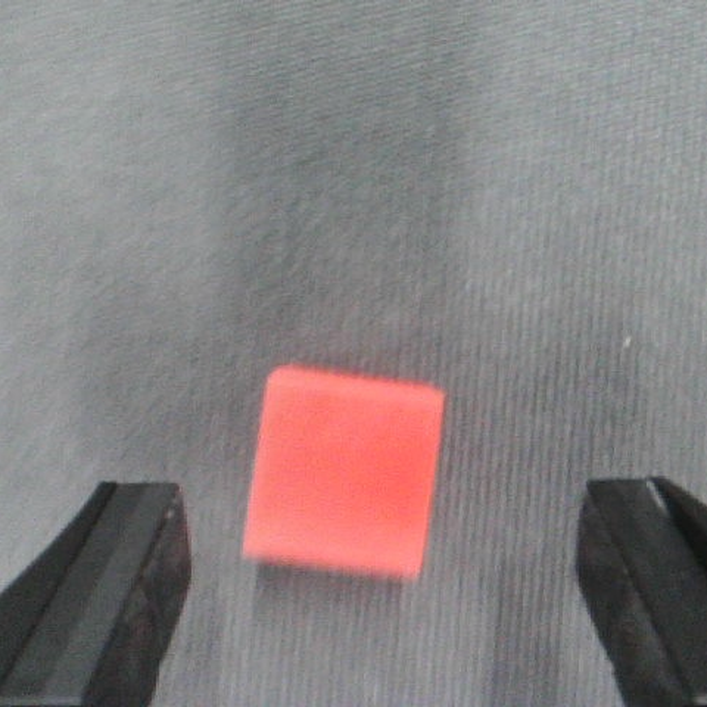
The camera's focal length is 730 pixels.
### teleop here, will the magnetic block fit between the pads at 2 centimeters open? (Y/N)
N.

